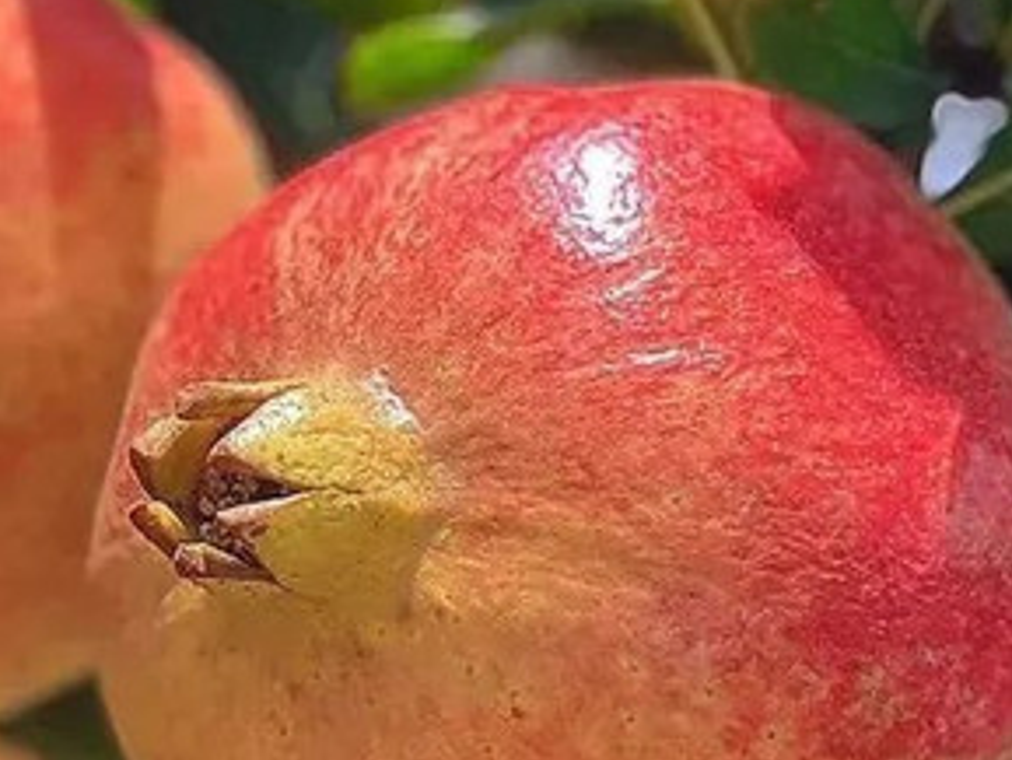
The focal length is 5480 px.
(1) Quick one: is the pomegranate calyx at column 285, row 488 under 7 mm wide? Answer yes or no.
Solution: no
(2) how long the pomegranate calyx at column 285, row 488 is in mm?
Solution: 27 mm
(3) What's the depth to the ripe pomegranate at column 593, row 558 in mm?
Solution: 473 mm
